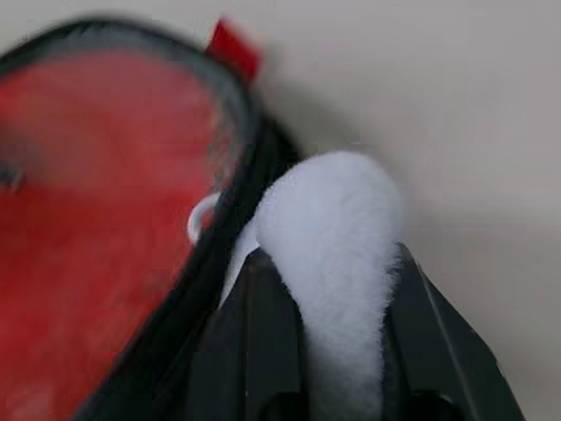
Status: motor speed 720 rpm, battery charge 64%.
**Question:** In this picture, how far from the camera is the small white fluffy tuft at 327,234? (Unit: inches) Round it.
**Answer:** Maybe 3 inches.

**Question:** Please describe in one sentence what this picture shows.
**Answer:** A black gripper holds a fluffy white piece of material beside a red item with a black border and a small red tag, against a pale surface.

**Question:** Out of the surface at 242,91 and the surface at 218,363, which one is the farther away?
**Answer:** Probably the surface at 242,91.

**Question:** what depth is the surface at 4,170 at
(Unit: inches) Round it.
**Answer:** The surface at 4,170 sits about 6 inches away.

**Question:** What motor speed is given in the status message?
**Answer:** The motor speed is given as 720 rpm.

**Question:** I want to know how far the surface at 296,244 is from the camera. (Unit: inches) Round it.
**Answer:** Around 3 inches.

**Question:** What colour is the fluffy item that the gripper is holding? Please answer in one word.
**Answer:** White

